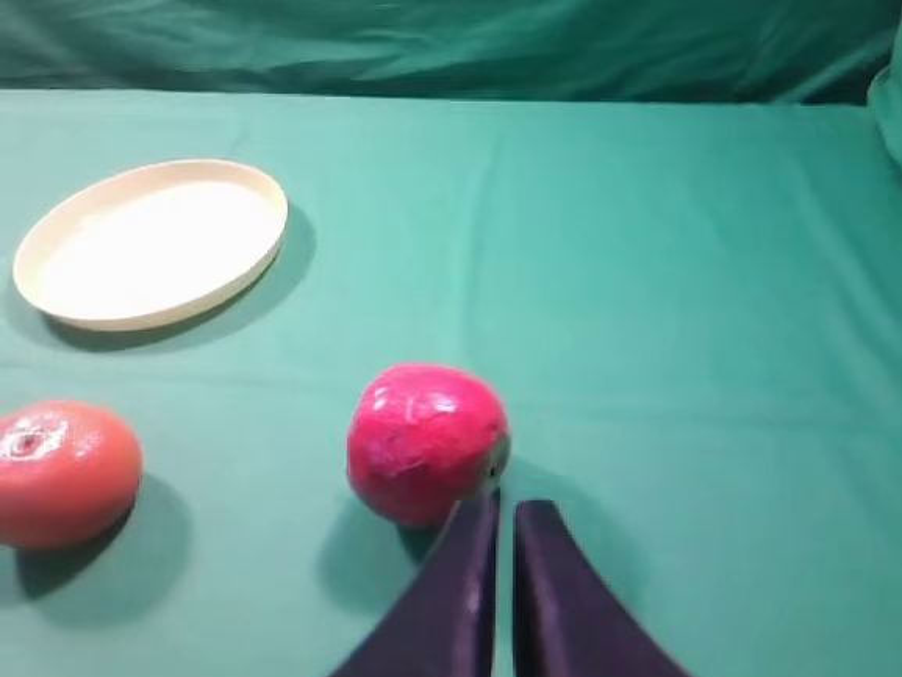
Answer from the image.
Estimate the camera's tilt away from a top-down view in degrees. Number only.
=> 46
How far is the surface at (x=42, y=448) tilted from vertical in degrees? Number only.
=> 78
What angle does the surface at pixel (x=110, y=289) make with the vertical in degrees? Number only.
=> 88
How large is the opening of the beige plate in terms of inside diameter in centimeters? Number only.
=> 18.0
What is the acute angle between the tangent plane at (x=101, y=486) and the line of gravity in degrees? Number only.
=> 21
